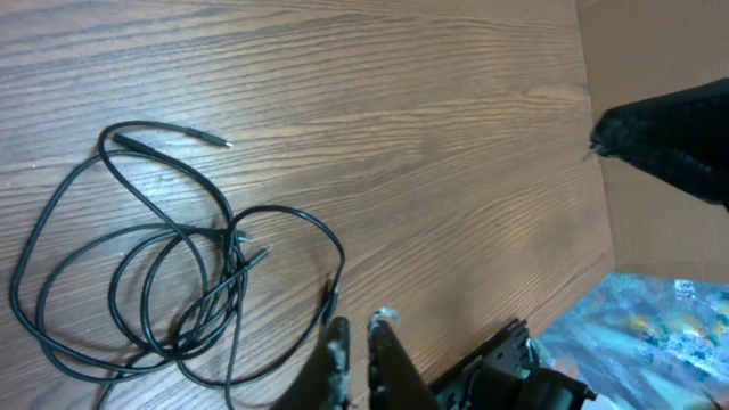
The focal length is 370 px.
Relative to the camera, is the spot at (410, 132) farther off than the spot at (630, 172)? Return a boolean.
False
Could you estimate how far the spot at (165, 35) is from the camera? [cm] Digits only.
32.7
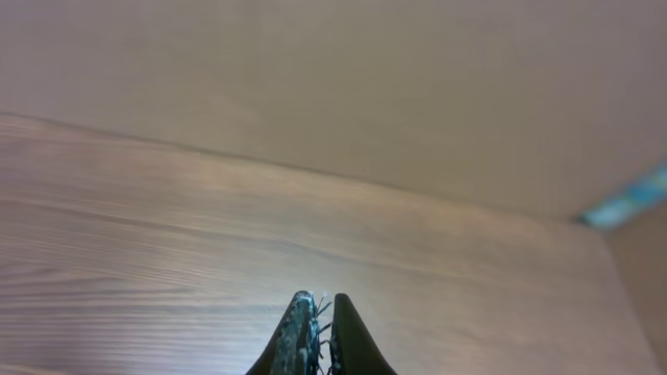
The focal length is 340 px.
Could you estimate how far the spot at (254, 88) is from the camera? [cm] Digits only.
51.6
